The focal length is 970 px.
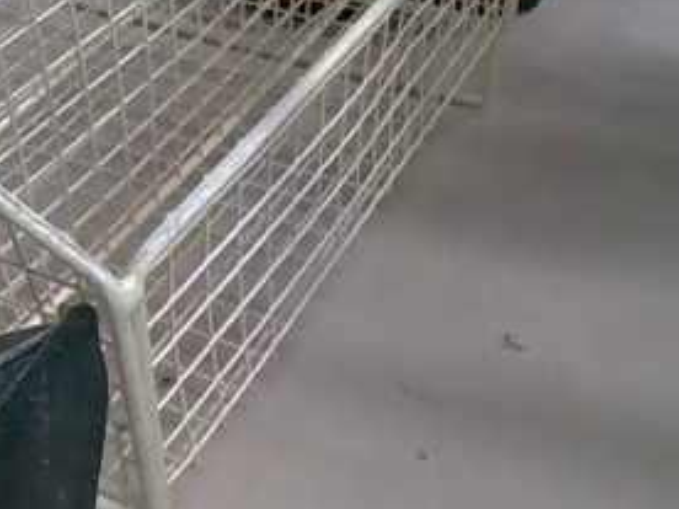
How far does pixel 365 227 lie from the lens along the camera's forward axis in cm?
32.2

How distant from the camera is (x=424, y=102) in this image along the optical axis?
0.334 meters

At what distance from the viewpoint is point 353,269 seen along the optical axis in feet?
1.007

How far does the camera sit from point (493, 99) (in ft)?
1.249

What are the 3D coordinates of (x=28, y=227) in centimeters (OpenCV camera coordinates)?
(-5.4, -0.5, 16.7)

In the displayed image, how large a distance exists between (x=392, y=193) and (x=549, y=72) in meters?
0.106

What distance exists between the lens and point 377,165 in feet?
1.082

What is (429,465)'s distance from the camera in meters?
0.251

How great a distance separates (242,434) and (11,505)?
19.0cm

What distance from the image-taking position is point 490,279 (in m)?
0.307

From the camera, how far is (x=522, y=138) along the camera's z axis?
0.363 meters

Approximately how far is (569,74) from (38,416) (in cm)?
35.1

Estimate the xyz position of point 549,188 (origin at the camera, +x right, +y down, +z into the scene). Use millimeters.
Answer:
(74, -24, 343)

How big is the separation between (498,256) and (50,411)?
246 mm

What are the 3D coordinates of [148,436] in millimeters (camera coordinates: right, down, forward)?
(-40, 38, 202)

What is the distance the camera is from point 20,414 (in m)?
0.075

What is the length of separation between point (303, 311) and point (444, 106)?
119 millimetres

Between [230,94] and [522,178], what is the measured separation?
0.118 metres
